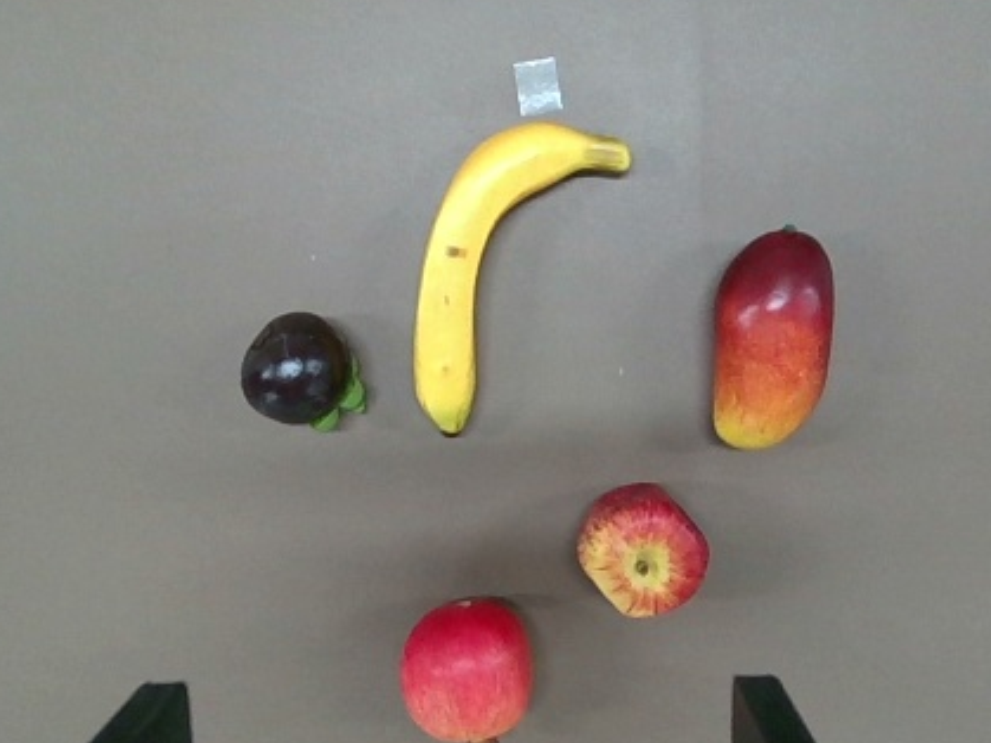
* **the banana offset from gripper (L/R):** right 1.0 cm
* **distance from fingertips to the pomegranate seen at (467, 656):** 35.2 cm
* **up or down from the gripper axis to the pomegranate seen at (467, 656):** down
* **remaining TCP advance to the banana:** 33.8 cm
